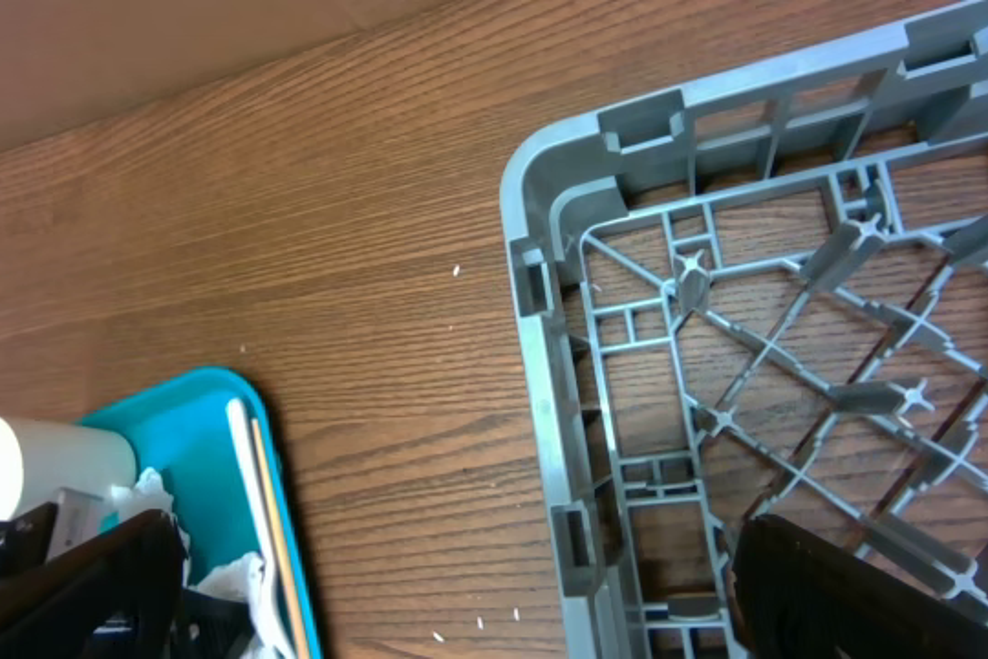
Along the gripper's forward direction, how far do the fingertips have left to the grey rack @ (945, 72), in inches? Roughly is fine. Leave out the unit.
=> 5
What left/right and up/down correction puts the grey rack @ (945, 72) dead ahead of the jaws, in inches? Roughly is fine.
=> right: 6; up: 3
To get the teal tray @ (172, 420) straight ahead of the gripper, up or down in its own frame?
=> down
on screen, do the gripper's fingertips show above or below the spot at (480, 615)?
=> above
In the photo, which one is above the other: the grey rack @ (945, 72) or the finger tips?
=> the grey rack @ (945, 72)
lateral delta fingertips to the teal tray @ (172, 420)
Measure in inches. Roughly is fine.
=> left: 8
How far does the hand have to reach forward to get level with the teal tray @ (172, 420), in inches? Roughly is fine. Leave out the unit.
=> 10
